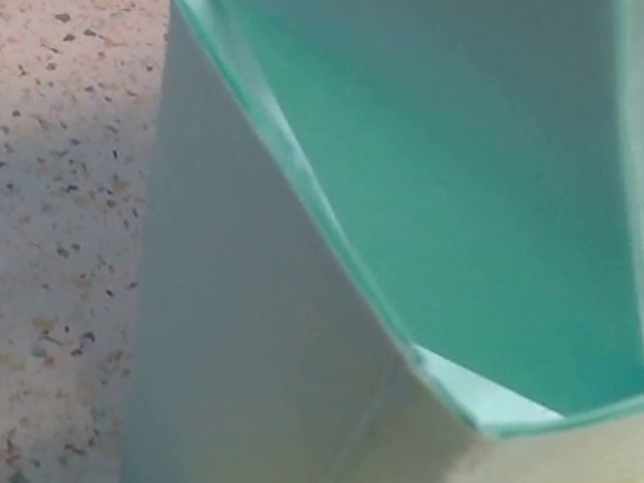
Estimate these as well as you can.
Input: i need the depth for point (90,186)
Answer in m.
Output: Approximately 0.175 metres
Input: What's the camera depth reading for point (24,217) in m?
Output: Approximately 0.163 metres
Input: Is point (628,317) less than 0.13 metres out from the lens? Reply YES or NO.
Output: YES
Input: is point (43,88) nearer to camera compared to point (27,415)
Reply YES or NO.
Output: NO
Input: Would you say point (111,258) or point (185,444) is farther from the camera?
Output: Point (111,258)
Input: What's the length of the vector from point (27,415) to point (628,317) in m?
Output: Approximately 0.116 metres
